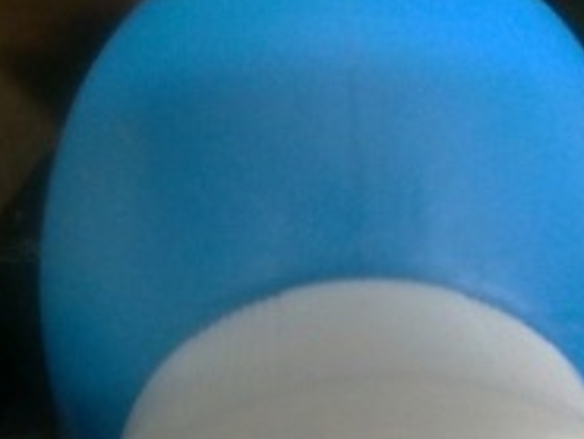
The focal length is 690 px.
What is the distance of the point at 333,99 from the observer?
6.7 cm

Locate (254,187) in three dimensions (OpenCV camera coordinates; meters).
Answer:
(-0.004, -0.003, 0.067)

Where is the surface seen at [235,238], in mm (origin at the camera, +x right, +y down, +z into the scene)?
(-6, 2, 67)

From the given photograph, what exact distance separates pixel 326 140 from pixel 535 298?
0.025m

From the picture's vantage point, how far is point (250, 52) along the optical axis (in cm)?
6.7

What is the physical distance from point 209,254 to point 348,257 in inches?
0.53

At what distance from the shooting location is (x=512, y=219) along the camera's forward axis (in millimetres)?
69

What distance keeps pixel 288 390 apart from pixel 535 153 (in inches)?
1.36

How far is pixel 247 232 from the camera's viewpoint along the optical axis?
0.219 feet

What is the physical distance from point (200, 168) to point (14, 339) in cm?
3.2

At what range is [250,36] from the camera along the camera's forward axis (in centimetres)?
6.7

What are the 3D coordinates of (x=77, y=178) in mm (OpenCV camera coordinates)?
(-23, -4, 72)

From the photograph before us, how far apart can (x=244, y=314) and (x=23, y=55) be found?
0.265ft

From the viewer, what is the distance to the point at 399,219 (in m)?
0.067

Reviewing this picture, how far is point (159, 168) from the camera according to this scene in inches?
2.68

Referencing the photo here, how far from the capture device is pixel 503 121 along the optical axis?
0.069m

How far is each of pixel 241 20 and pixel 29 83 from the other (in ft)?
0.207

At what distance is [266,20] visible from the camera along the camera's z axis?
2.67 inches
